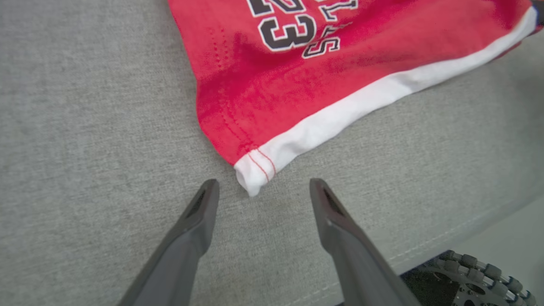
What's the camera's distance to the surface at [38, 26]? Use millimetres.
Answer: around 104mm
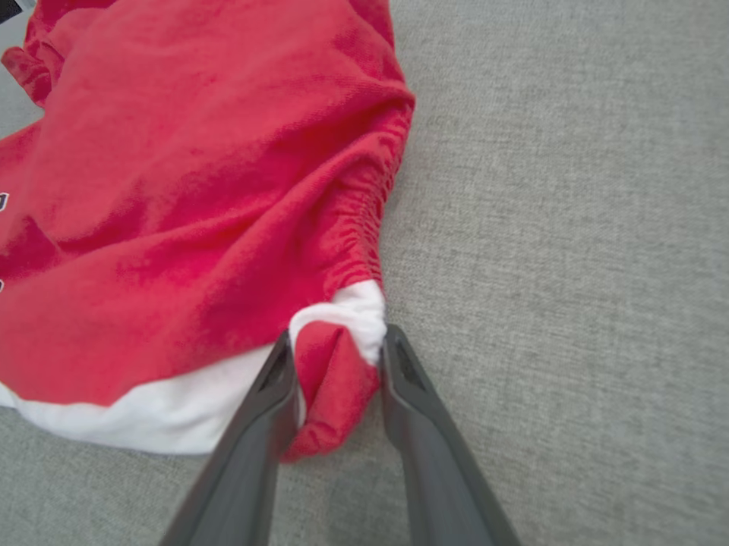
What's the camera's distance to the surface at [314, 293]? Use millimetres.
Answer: around 101mm
